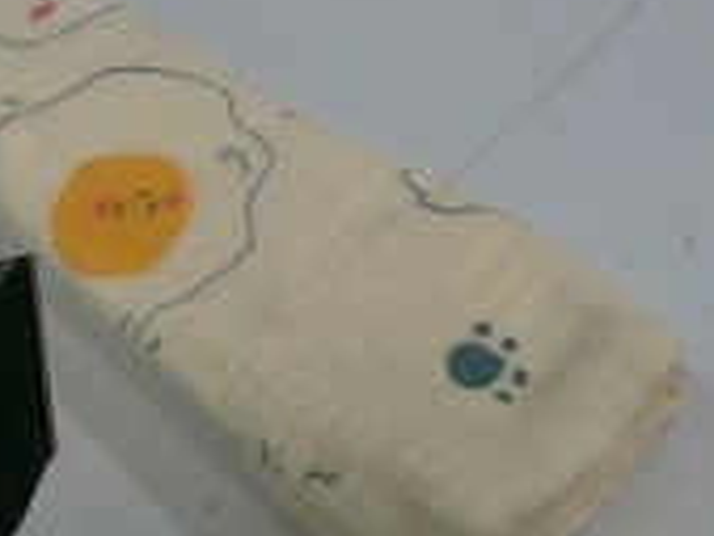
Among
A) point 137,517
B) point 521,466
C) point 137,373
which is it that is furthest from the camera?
point 137,373

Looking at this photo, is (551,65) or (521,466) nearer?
(521,466)

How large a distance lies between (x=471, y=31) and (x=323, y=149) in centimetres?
7.5

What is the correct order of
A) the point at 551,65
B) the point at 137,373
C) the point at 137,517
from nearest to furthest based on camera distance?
1. the point at 137,517
2. the point at 137,373
3. the point at 551,65

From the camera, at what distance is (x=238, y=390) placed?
0.170 meters

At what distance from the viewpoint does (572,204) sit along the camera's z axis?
0.216 m

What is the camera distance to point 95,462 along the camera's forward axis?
195mm

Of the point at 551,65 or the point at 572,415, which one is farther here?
the point at 551,65

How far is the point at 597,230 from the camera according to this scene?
0.693 feet

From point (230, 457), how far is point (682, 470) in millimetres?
89

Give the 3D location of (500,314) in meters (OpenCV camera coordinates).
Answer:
(0.026, 0.009, 0.171)

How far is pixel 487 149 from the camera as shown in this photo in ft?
0.757

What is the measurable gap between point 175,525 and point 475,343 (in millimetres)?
71

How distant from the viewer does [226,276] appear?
188 millimetres

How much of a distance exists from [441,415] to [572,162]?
0.093 meters

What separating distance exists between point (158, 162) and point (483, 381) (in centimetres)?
9.6

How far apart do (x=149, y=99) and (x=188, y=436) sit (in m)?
0.085

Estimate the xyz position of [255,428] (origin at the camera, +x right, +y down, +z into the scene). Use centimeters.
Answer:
(-1.8, 2.9, 16.5)

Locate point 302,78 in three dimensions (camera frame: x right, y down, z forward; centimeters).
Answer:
(-1.6, -5.4, 25.9)

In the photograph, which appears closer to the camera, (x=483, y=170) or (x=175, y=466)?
(x=175, y=466)

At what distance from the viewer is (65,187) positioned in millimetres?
209

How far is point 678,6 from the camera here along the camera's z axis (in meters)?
0.252

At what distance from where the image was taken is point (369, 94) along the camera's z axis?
250 millimetres
